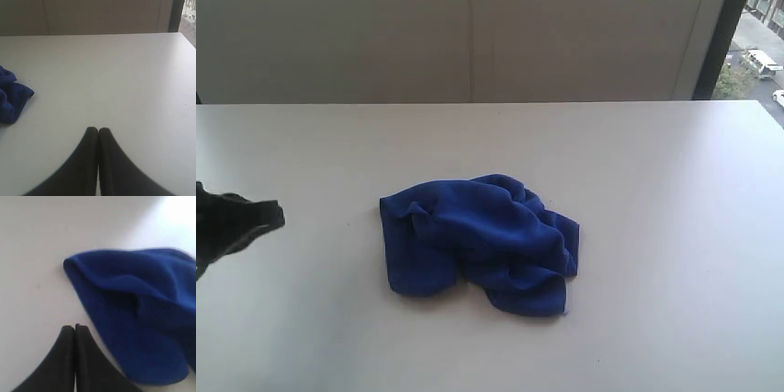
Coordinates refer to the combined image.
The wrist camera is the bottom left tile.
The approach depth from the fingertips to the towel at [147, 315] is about 0.136 m.
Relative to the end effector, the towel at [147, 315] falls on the right.
